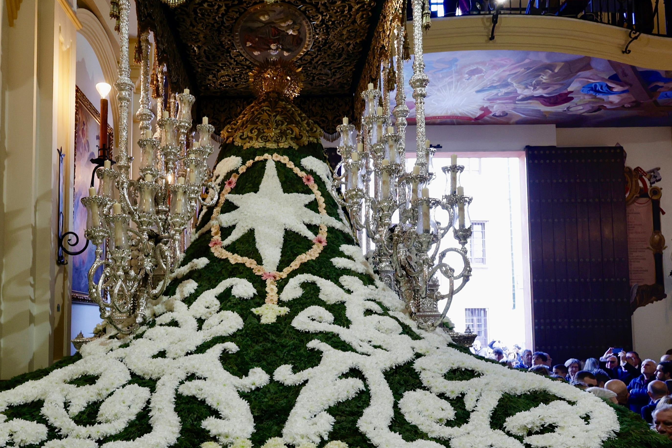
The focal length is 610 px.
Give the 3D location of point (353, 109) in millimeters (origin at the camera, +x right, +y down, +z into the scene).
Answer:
(100, -804, 4535)

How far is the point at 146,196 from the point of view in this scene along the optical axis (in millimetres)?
2830

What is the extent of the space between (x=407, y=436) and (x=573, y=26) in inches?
329

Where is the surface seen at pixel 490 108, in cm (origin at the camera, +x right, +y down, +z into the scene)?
(257, -192, 1115)

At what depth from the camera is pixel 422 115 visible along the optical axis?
3209 millimetres

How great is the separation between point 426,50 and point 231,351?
717 cm

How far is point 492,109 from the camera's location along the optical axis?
11.2m

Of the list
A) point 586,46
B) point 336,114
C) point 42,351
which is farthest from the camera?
point 586,46

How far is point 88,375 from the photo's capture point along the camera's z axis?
2.13 meters

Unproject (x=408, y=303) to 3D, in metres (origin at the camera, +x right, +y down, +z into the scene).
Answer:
(0.35, 0.41, 3.15)

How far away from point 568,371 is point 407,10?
185 inches

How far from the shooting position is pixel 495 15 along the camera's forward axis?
28.0 ft

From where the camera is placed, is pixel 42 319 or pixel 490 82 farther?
pixel 490 82

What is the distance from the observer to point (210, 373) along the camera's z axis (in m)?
2.14

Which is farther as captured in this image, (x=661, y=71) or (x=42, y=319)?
(x=661, y=71)

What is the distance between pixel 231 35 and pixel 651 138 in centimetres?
1065

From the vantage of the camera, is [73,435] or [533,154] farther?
[533,154]

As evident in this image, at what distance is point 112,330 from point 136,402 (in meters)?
0.91

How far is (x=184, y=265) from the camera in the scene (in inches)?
120

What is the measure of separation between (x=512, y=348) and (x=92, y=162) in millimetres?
9445

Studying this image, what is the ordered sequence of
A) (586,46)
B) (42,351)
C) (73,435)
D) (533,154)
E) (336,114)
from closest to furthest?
1. (73,435)
2. (42,351)
3. (336,114)
4. (586,46)
5. (533,154)

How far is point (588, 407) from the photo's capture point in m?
2.10

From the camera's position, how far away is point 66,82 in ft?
13.2
